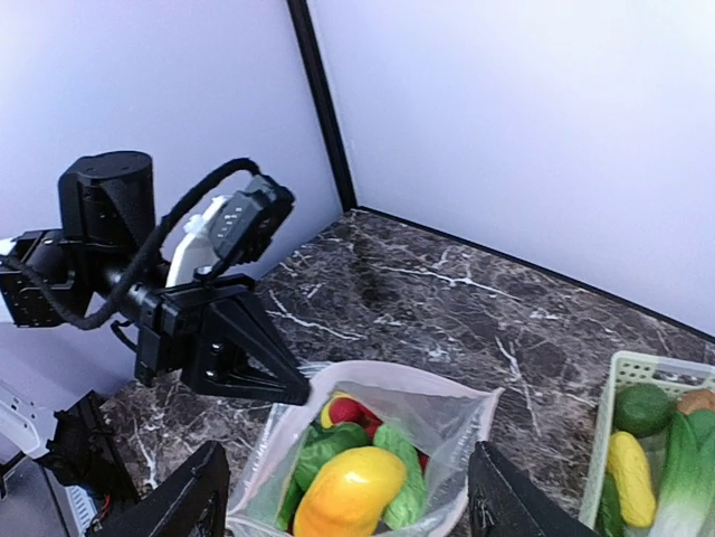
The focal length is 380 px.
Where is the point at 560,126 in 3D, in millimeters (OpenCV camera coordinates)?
(312, -207, 474)

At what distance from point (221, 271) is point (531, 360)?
0.442 meters

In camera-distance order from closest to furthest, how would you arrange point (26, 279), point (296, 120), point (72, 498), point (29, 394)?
point (26, 279)
point (72, 498)
point (29, 394)
point (296, 120)

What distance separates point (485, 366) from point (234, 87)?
0.641m

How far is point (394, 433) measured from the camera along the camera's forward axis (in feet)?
0.878

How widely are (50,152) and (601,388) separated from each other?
0.875 m

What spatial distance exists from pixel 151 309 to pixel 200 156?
52.2 cm

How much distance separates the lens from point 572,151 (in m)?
0.482

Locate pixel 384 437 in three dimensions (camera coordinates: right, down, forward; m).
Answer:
(0.030, 0.134, 0.284)

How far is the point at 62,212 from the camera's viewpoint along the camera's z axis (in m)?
0.219

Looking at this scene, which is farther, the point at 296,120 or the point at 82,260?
the point at 296,120

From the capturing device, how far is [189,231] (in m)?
0.216

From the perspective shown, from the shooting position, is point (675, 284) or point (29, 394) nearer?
point (675, 284)

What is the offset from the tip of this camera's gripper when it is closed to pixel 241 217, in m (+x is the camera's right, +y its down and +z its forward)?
(-0.059, -0.081, 0.113)

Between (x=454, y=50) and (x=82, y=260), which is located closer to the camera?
(x=82, y=260)

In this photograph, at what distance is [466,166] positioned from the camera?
2.113ft

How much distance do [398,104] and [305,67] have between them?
229 mm

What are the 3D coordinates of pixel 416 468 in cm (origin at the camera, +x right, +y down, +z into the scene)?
(5.1, 14.7, 25.5)

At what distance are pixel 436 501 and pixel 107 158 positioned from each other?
334 mm

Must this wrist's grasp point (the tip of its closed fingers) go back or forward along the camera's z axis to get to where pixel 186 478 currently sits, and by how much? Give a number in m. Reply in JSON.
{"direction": "back", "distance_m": 0.022}

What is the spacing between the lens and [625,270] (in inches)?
20.09

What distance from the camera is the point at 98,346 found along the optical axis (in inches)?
23.79

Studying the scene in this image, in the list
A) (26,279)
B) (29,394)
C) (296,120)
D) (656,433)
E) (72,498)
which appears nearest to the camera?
(26,279)

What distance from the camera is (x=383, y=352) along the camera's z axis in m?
0.561

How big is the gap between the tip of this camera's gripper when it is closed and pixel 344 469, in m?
0.171

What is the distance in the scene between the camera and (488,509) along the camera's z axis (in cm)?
7.7

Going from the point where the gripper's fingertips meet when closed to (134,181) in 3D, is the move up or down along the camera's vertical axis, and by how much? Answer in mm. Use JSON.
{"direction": "up", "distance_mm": 110}
